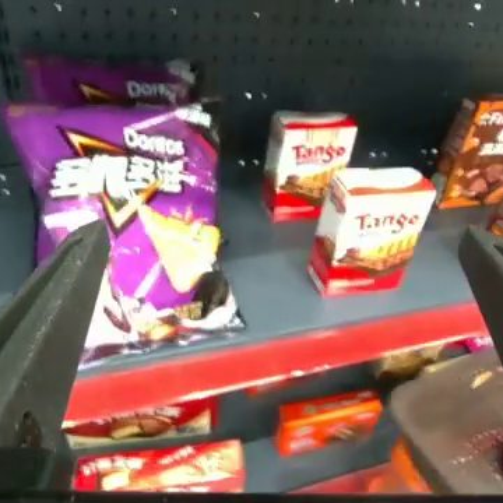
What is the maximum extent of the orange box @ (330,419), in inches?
7.2 inches

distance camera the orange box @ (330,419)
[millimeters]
775 millimeters

